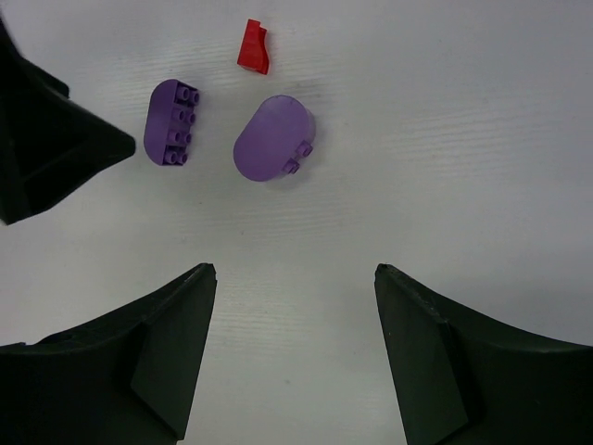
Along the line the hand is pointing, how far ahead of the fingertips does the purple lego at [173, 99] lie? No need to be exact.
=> Roughly 0.16 meters.
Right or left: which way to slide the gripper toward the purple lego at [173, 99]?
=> left
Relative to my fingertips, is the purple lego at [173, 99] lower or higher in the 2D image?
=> Higher.
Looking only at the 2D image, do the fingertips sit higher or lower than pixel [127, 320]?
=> Higher.
